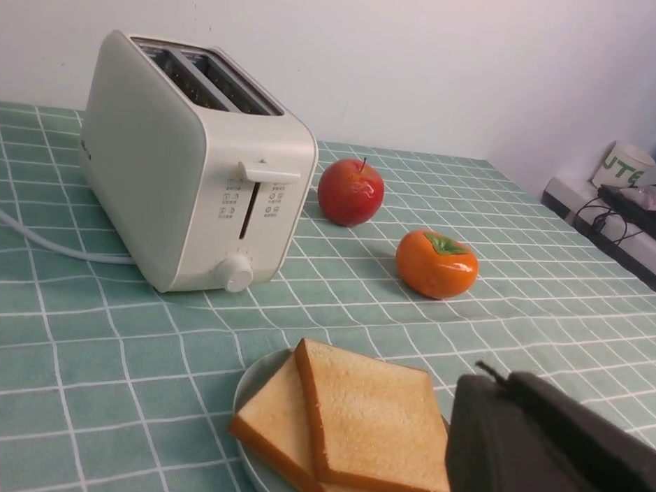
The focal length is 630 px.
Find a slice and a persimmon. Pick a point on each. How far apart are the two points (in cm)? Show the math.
Slice: at (373, 411), depth ≈ 43.7 cm
Persimmon: at (434, 261), depth ≈ 64.2 cm
Offset across the image ≈ 14.5 cm
Depth offset = 64.2 - 43.7 = 20.5 cm
Straight-line distance = √(offset across the image² + depth offset²) = √(14.5² + 20.5²) = 25.1 cm
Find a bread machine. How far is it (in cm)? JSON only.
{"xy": [199, 152], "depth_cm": 45.4}
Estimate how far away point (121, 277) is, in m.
0.541
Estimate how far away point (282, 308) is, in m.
0.584
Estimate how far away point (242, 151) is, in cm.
47.3
